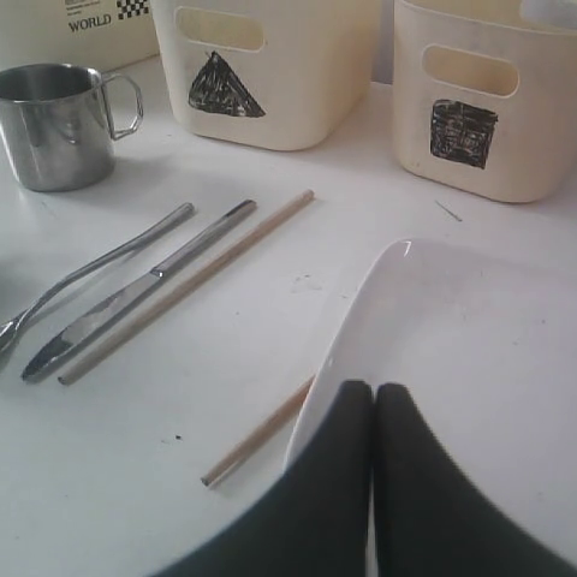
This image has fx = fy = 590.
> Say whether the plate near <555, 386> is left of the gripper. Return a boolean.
false
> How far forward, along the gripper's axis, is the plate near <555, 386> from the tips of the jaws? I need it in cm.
19.8
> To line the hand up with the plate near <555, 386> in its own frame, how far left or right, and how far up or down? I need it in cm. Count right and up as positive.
10.9, -11.9
